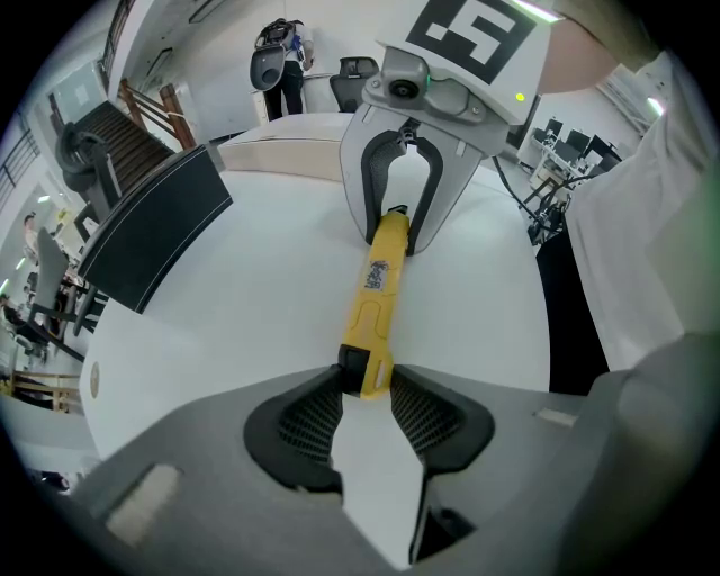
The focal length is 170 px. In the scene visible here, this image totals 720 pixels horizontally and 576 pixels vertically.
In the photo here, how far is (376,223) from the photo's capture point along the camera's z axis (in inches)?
5.56

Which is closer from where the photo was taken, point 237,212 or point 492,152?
point 492,152

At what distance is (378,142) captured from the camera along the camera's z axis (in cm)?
10.5

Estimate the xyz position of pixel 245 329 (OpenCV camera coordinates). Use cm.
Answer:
(-9.5, 3.8, 12.0)

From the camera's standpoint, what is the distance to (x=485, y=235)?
174mm

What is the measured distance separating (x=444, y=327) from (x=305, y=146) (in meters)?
0.271

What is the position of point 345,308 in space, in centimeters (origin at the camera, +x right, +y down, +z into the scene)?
(-1.3, 2.0, 13.1)

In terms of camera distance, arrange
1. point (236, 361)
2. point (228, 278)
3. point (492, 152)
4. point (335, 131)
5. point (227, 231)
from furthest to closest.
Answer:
1. point (335, 131)
2. point (227, 231)
3. point (228, 278)
4. point (236, 361)
5. point (492, 152)

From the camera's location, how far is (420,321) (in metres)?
0.125

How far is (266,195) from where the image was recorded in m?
0.210

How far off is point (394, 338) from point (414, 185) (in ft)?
0.742

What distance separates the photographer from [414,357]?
0.112m

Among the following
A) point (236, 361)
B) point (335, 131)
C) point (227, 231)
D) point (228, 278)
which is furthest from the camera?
point (335, 131)

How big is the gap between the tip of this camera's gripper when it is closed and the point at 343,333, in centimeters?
2.9

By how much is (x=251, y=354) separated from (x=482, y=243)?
0.248 m

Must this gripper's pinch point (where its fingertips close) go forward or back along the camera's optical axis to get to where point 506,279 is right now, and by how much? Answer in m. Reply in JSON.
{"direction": "forward", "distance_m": 0.033}

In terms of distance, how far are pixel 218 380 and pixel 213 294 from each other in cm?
8.2

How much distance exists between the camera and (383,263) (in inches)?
4.71

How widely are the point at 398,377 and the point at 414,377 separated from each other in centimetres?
1.4

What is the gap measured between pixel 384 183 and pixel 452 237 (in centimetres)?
9.3

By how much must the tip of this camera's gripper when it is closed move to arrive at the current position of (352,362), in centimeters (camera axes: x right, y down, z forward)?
(-1.4, -0.4, -1.1)

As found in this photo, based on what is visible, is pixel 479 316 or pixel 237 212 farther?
pixel 237 212

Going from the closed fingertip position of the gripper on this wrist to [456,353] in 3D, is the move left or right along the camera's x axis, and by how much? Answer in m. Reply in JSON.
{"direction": "right", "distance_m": 0.062}

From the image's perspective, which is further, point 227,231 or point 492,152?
point 227,231

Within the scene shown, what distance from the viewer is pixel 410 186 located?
228 mm

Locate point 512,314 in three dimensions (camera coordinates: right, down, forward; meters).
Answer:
(0.137, 0.029, 0.124)

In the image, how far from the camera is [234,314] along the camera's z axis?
0.125 meters
